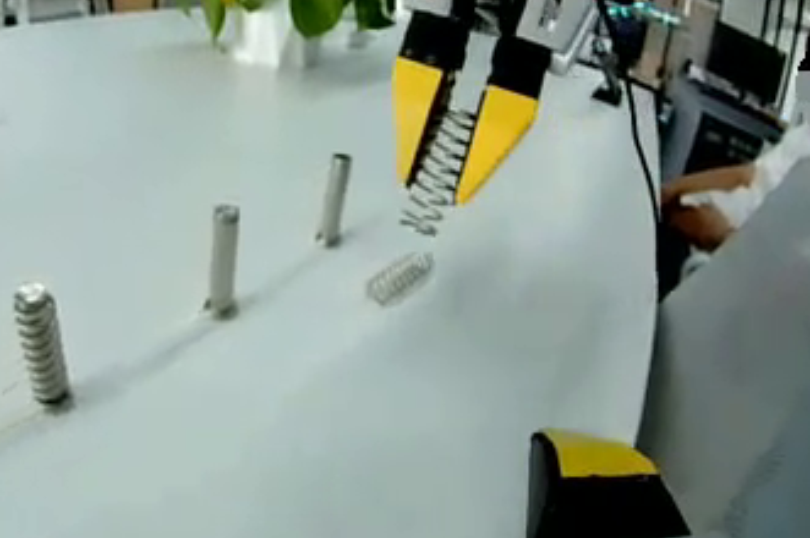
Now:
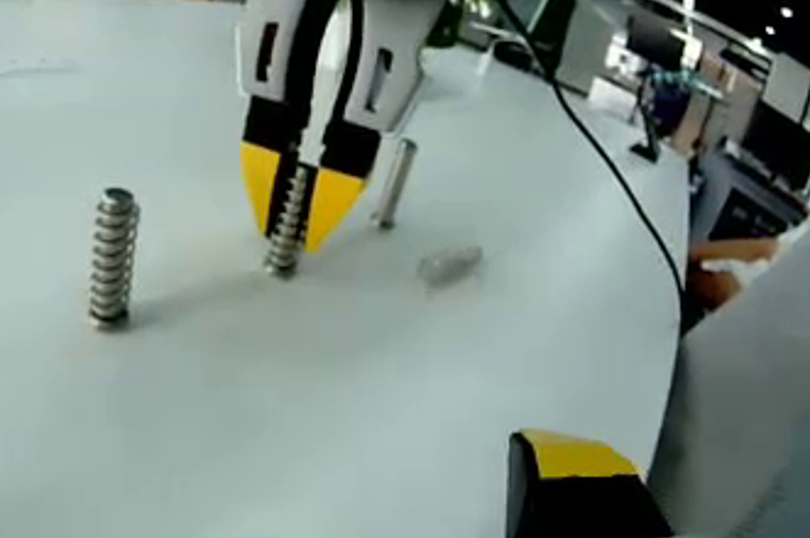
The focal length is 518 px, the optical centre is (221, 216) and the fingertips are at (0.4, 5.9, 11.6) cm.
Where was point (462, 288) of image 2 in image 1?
[416, 298]
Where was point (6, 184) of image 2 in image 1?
out of view
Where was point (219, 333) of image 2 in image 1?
[163, 393]
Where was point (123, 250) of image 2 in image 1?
[49, 340]
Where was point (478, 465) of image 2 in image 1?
[459, 478]
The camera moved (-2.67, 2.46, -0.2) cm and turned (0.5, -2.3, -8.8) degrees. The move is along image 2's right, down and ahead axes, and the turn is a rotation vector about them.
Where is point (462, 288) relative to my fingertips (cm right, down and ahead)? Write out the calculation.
Same point in image 1: (416, 298)
Lens distortion: significant, but it mostly cancels in the depth
Corrected for the turn = (416, 298) rotated by (-0.5, 2.3, 8.8) degrees = (425, 335)
Parallax in y = 335 - 288 = 47 px
Pixels from centre = 335 - 216 = 119 px
Depth = (focal length × move down - pixels from centre × move ahead) / parallax = (518 × 2.46 - 119 × (-0.2)) / 47 = (1274.28 - (-23.8)) / 47 = 1298.08 / 47 = 27.6 cm
Right of the camera ≈ 14.0 cm
Down from the camera ≈ 4.1 cm
Offset = (right, down, depth) - fingertips = (14.0, 4.1, 27.6) - (0.4, 5.9, 11.6) = (13.6, -1.8, 16.0) cm
Would closing now pinch that exact spot? no
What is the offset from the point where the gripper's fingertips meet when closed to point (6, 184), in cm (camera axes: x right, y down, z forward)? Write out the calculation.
Same point in image 1: out of view, so can't triangulate
Depth ≈ 28.9 cm
Right of the camera ≈ -12.8 cm
Down from the camera ≈ -1.9 cm
Offset = (right, down, depth) - fingertips = (-12.8, -1.9, 28.9) - (0.4, 5.9, 11.6) = (-13.2, -7.8, 17.3) cm
Would closing now pinch that exact spot? no
